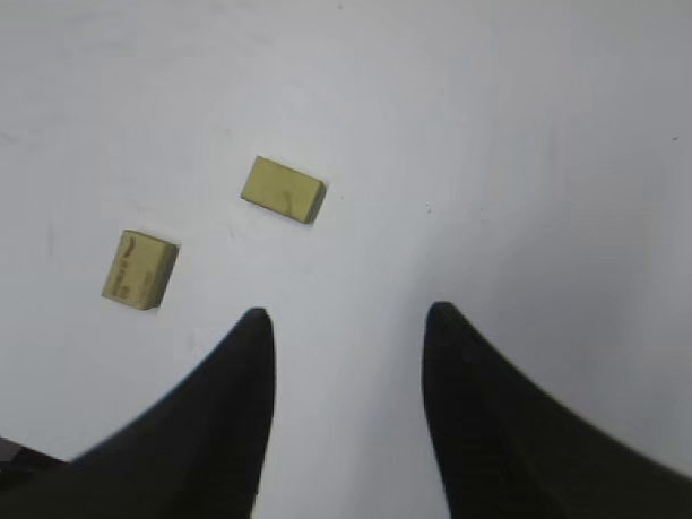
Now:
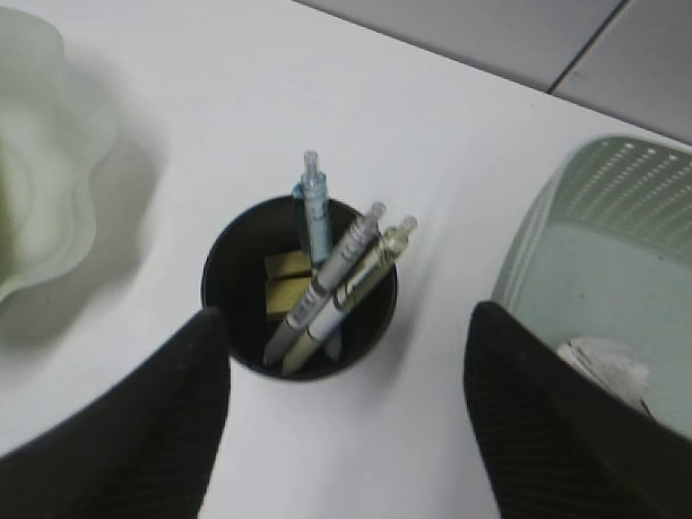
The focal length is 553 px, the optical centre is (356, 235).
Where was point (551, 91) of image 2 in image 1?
out of view
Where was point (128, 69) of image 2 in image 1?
out of view
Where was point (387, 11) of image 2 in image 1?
out of view
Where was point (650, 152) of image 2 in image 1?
out of view
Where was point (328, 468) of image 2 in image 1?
out of view
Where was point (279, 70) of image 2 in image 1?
out of view
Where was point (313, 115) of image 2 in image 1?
out of view
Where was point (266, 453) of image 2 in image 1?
out of view
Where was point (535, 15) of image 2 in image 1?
out of view
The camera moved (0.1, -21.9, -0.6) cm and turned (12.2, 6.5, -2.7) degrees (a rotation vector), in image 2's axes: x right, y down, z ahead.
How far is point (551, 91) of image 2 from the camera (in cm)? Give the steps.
Match in image 1: out of view, so can't triangulate
Depth ≈ 37.6 cm
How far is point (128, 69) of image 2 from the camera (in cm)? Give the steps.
Match in image 1: out of view, so can't triangulate
Depth ≈ 35.5 cm
